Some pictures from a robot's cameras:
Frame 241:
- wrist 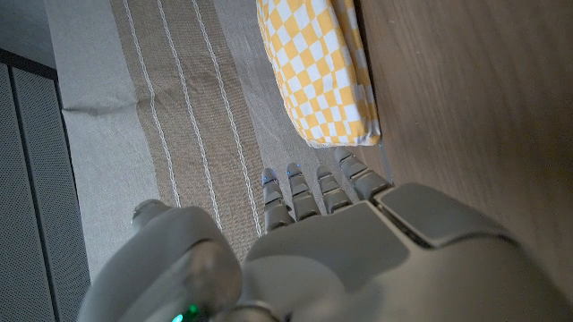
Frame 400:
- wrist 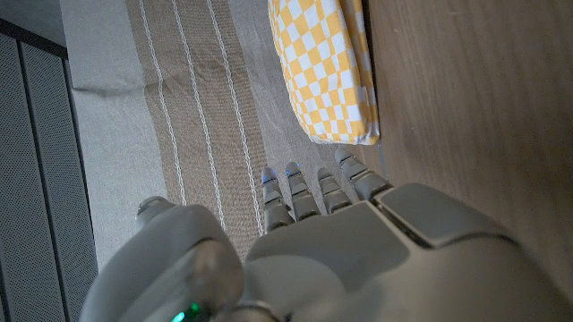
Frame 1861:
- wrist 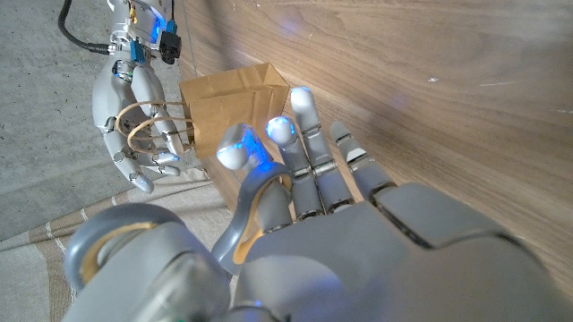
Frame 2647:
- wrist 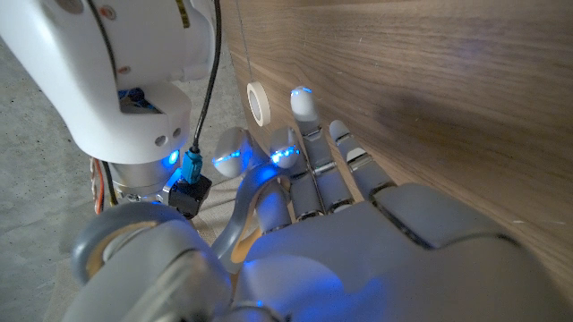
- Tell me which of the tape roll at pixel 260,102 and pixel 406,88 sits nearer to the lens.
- pixel 406,88
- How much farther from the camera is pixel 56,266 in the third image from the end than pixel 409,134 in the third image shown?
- 82.3 centimeters
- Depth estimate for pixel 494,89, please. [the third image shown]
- about 14.0 centimeters
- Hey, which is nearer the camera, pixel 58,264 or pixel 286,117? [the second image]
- pixel 286,117
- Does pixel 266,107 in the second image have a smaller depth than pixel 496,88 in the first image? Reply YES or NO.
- NO
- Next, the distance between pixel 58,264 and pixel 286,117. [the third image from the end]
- about 138.2 centimeters
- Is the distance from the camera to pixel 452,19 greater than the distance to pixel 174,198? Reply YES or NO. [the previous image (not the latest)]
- NO
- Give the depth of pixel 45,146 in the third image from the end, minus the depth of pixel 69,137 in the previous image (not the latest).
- 35.7 centimeters
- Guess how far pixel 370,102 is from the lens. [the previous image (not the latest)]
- about 21.4 centimeters
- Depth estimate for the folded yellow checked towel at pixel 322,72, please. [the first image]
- about 26.2 centimeters
